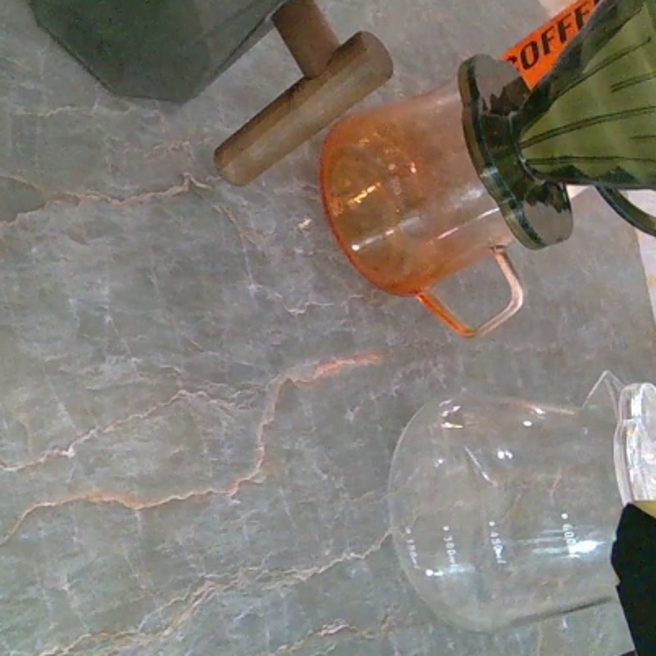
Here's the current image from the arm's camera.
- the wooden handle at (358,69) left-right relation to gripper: right
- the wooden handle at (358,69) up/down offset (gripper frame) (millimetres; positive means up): 48
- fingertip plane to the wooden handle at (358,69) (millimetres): 160
